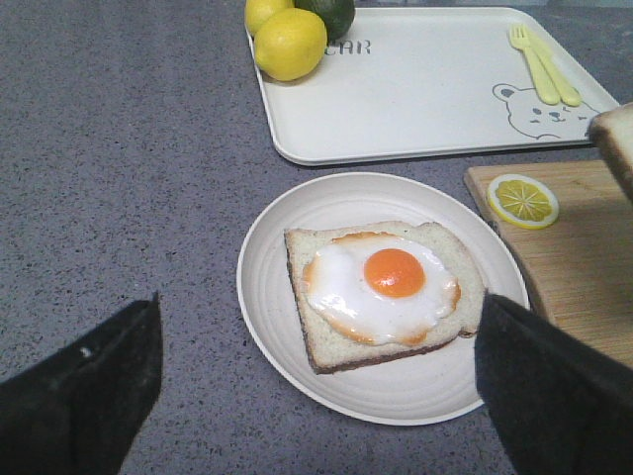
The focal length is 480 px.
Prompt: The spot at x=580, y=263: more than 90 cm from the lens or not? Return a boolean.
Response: False

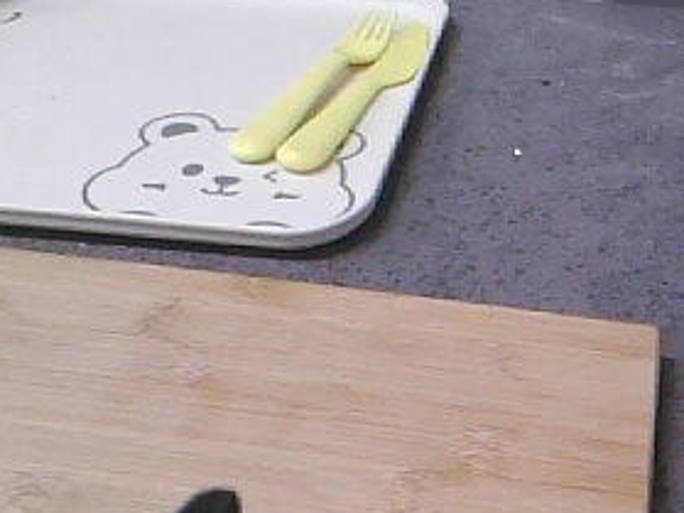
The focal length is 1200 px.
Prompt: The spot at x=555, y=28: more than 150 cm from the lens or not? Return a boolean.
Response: False

